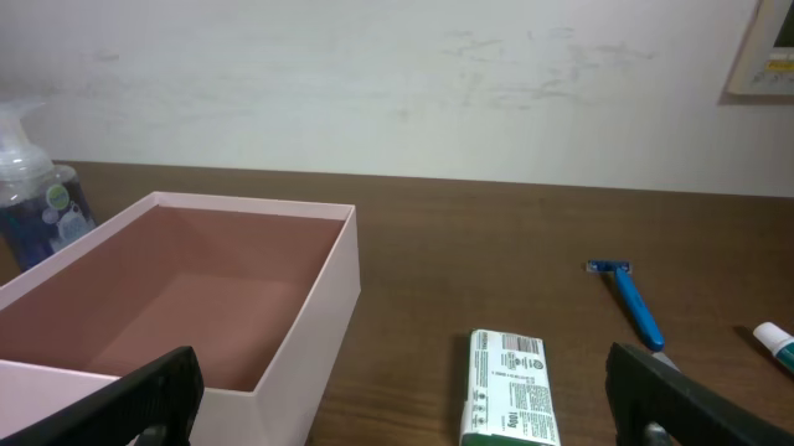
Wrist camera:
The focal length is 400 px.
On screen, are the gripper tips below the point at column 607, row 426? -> no
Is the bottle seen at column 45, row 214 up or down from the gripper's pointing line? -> down
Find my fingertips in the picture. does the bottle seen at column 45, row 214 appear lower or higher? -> higher
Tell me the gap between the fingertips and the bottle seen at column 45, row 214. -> roughly 43.0 centimeters
